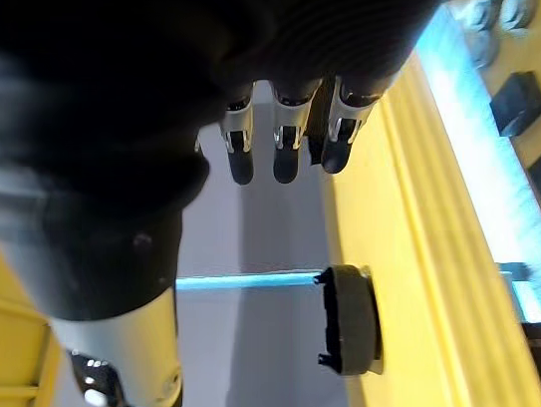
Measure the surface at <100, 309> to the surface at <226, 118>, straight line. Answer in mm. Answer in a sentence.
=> The 3D distance between the surface at <100, 309> and the surface at <226, 118> comes to 127 millimeters.
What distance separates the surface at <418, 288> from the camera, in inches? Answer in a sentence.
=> The estimated depth of the surface at <418, 288> from the camera is 8.7 inches.
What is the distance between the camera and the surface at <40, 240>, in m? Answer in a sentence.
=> In camera coordinates, the surface at <40, 240> has a depth of 0.053 meters.
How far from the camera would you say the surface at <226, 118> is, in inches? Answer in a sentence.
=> The estimated depth of the surface at <226, 118> from the camera is 6.6 inches.
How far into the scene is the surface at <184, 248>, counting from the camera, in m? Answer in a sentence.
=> Along the camera's viewing axis, the surface at <184, 248> is 1.083 meters out.
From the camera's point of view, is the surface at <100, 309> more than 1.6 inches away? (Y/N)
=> Y
